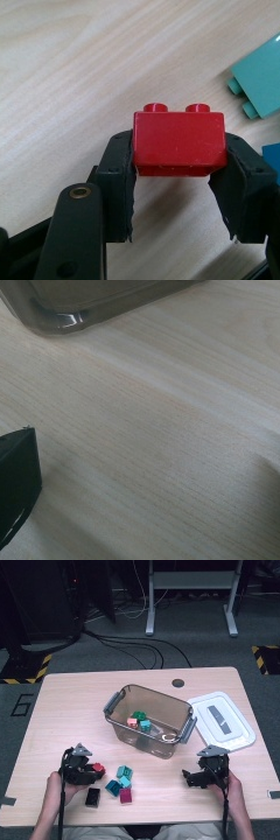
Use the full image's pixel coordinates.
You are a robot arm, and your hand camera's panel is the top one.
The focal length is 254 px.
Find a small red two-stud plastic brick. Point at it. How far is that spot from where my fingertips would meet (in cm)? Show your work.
Where the fingertips would meet: at (174, 156), depth ≈ 11.4 cm
Small red two-stud plastic brick: at (177, 142), depth ≈ 8.7 cm
Ahead = object depth − fingertip depth = 8.7 − 11.4 = -2.7 cm
Right of the fingertips ≈ -0.1 cm
Down from the fingertips ≈ -0.6 cm
Straight-line distance = √(ahead² + right² + down²) = √((-2.7)² + (-0.1)² + (-0.6)²) = 2.8 cm
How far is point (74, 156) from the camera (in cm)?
12.3
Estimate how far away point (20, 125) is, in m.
0.125
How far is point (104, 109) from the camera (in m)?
0.132
